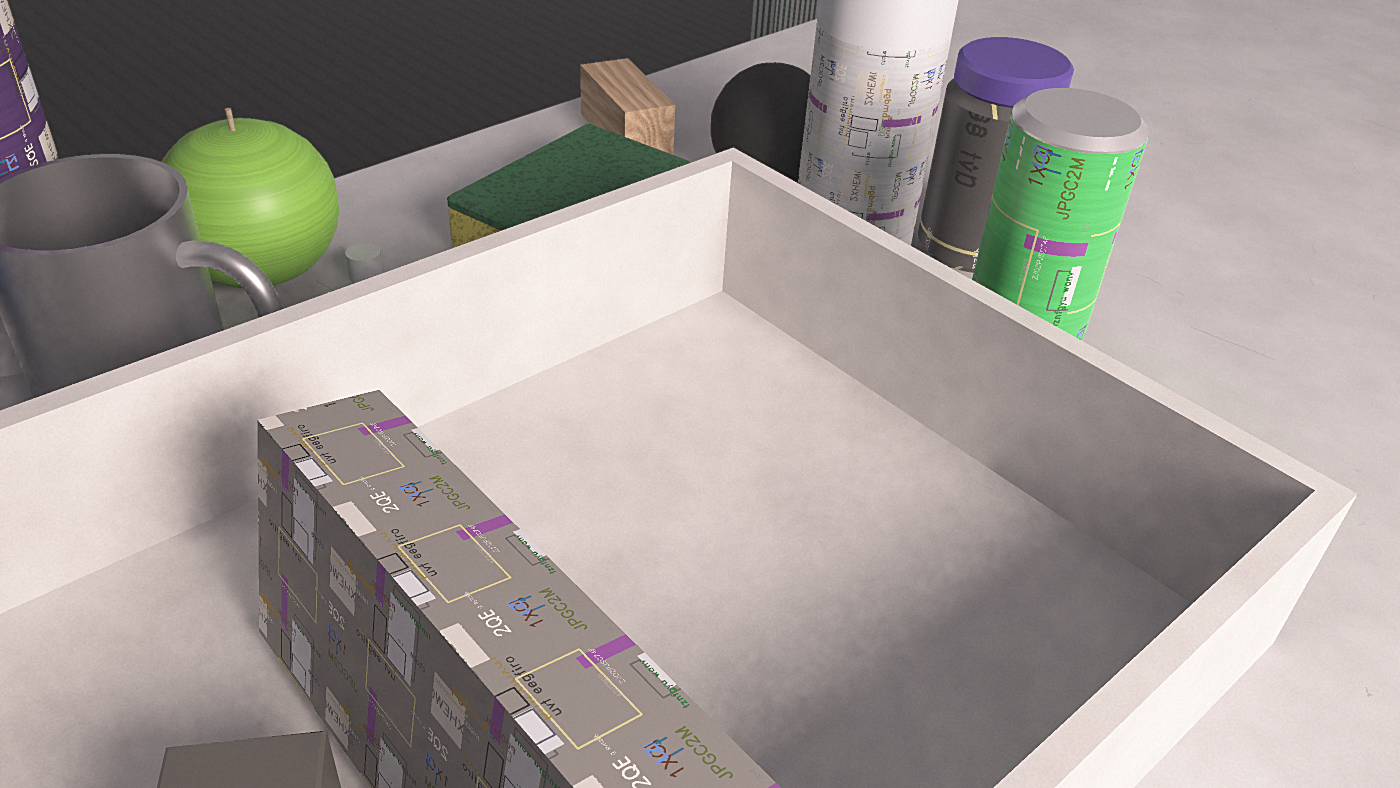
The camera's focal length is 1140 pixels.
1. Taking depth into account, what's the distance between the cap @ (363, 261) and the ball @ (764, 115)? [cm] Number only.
22.4
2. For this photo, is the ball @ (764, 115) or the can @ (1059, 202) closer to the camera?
can
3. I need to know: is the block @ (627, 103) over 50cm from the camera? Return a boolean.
True
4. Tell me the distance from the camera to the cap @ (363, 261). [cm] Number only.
55.8
